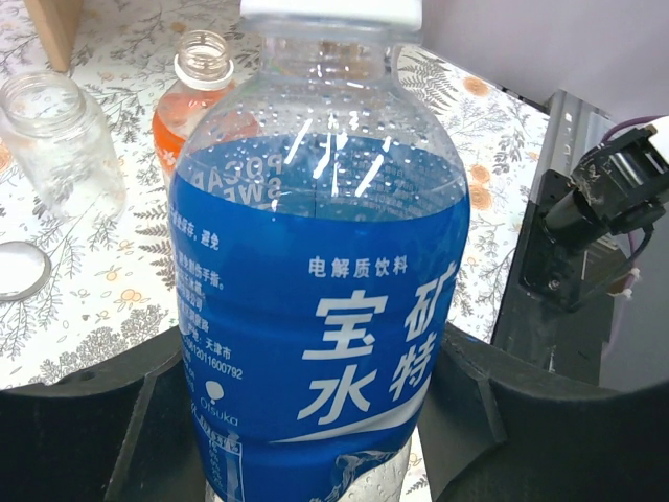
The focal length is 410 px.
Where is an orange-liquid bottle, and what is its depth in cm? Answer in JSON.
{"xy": [203, 63], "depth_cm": 21.5}
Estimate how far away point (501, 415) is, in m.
0.069
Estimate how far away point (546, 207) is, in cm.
51.4
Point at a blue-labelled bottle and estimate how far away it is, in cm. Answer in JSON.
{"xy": [321, 224], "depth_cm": 6.0}
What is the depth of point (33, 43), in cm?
47.4
